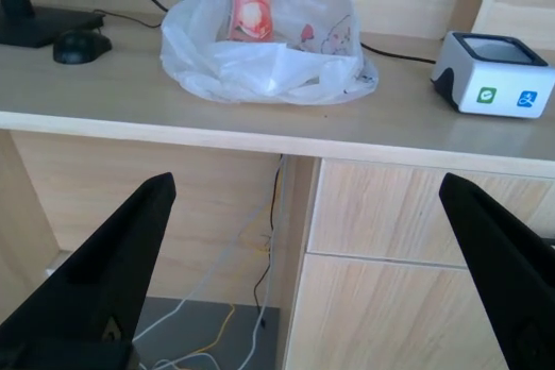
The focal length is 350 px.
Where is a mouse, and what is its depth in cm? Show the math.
Pixel: (80, 46)
Edge pixels: (53, 47), (112, 47)
Size in pixels = 112 - 53 = 59 px
Real size ≈ 7.3 cm
Depth = focal length * real size / size in pixels = 350 * 7.3 / 59 = 43.3 cm
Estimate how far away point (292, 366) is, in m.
0.562
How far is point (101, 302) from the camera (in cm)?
7.4
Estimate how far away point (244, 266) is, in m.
1.085
